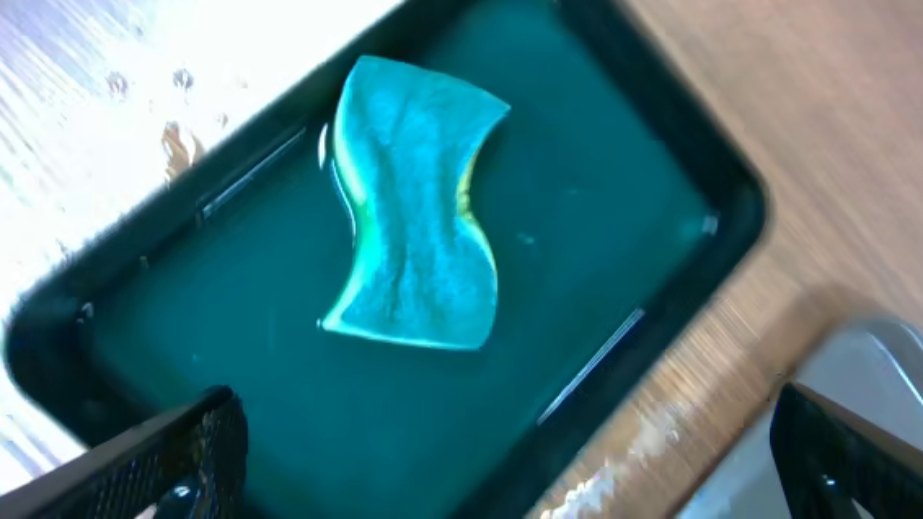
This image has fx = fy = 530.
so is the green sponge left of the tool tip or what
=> yep
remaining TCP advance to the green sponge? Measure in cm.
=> 12.3 centimetres
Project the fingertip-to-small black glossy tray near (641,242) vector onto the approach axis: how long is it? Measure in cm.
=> 17.3 centimetres
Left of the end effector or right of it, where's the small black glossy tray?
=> right
